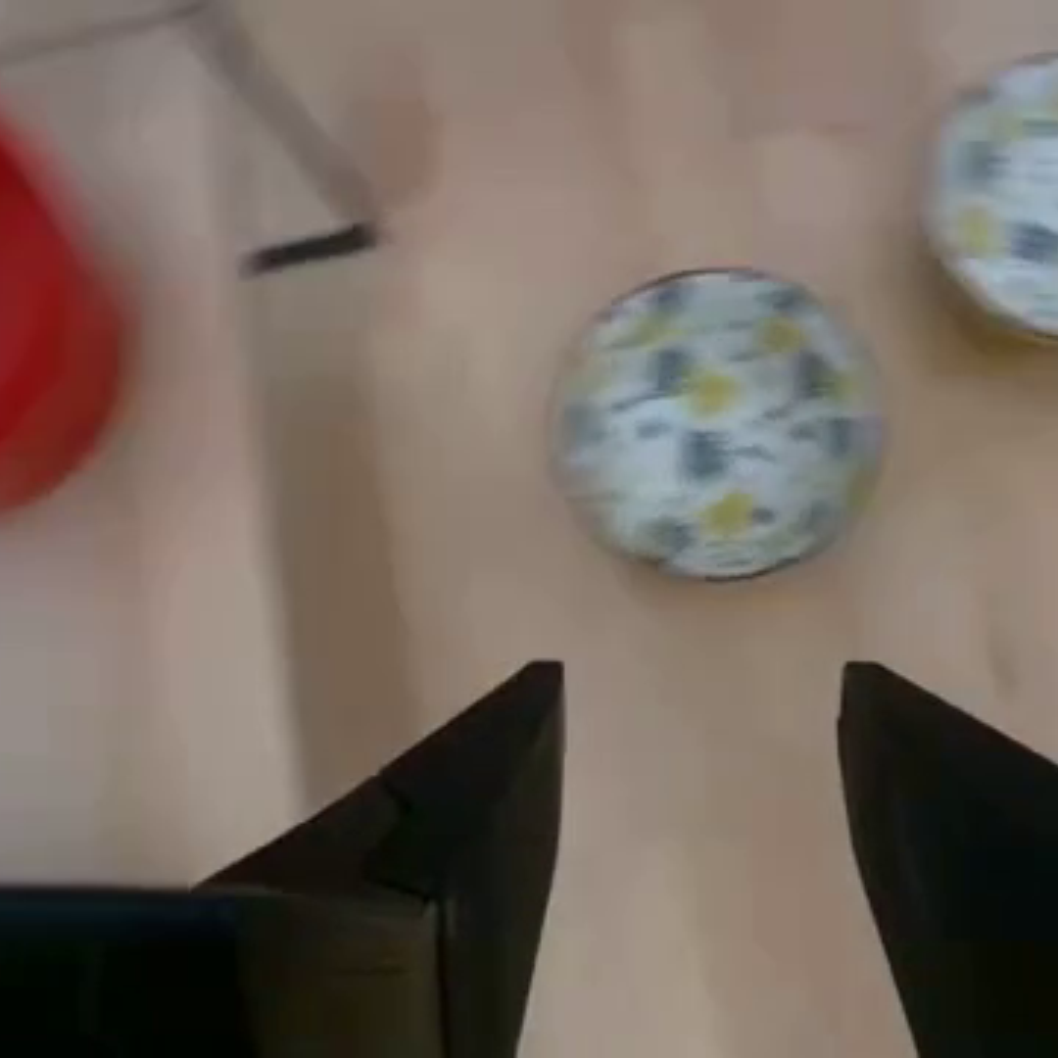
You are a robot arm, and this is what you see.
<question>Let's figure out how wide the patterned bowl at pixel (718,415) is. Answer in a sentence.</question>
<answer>The real-world width of the patterned bowl at pixel (718,415) is close to 122 mm.</answer>
